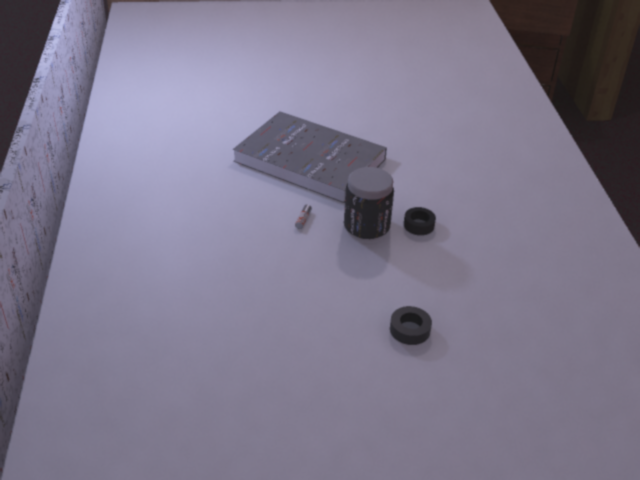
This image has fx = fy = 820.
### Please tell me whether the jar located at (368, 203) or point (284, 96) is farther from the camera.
My answer is point (284, 96).

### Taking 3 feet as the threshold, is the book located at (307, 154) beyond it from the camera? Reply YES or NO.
YES.

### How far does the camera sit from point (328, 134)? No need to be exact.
Looks like 5 feet.

